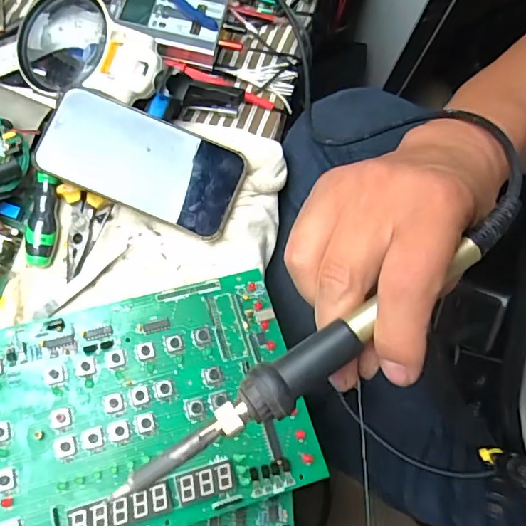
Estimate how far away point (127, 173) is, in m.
0.398
